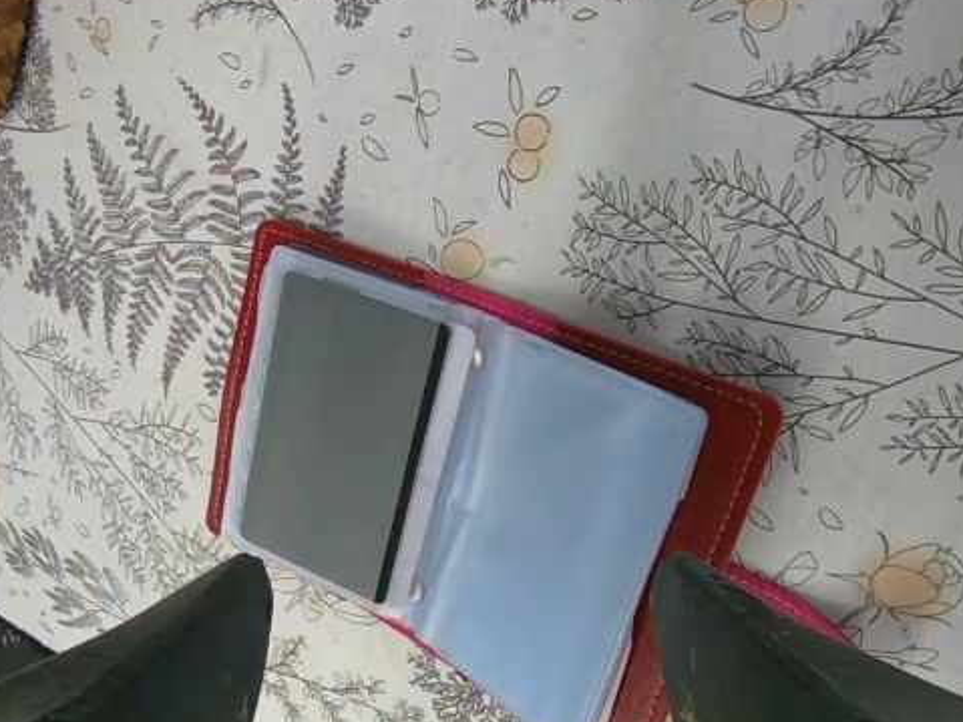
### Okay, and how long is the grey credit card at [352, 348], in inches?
About 3.3 inches.

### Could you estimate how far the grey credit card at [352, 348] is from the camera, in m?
About 0.239 metres.

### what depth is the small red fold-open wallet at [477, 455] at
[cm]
About 23.1 centimetres.

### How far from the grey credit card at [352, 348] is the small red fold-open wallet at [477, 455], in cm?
About 4.6 centimetres.

